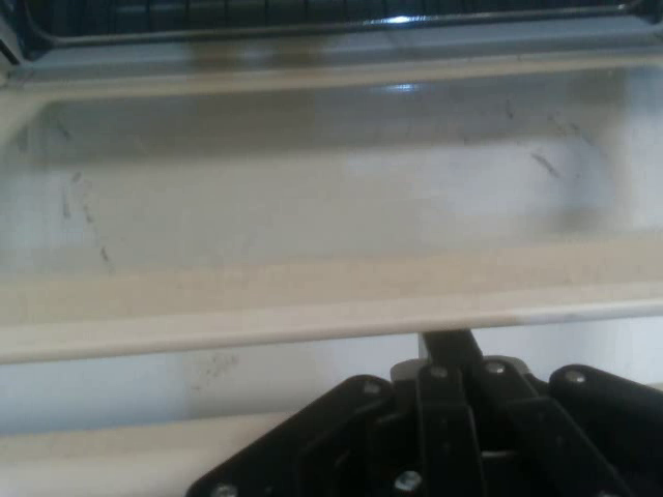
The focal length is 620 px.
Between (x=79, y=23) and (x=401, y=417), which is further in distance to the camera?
(x=79, y=23)

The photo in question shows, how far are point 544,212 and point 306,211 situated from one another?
14.4 centimetres

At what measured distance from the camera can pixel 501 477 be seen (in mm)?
111

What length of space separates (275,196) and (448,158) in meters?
0.11

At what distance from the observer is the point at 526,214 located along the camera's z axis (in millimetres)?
379

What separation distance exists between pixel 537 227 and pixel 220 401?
0.21 m

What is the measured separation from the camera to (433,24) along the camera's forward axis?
0.41 meters

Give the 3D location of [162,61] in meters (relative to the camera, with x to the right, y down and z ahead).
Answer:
(-0.108, -0.118, 0.400)

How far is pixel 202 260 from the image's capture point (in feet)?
1.22

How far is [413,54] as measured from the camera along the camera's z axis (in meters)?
0.40

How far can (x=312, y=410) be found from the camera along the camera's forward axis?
125 mm

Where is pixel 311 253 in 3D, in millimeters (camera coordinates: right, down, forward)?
(-12, 3, 369)

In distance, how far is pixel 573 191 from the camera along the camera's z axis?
38.4 cm

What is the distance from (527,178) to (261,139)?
167 mm

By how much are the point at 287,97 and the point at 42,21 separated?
6.04 inches

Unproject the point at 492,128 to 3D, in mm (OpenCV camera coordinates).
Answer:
(102, -76, 399)

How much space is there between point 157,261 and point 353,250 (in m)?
0.12

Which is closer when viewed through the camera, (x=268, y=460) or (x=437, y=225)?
(x=268, y=460)

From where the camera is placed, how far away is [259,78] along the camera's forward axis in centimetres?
40.3

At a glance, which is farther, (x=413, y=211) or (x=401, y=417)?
(x=413, y=211)

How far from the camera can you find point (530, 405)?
0.12 metres
